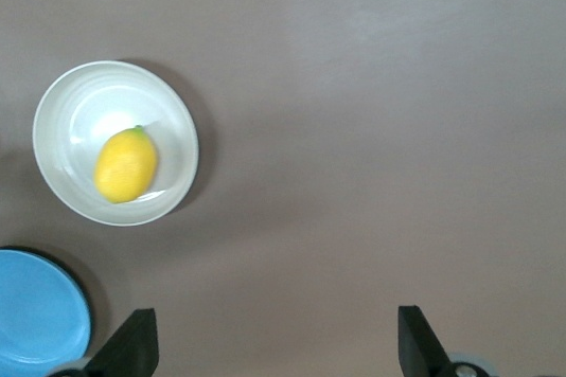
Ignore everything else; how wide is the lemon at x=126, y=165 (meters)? My estimate is 0.079 meters.
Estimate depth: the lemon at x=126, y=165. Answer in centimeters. Somewhere near 44.4 centimeters.
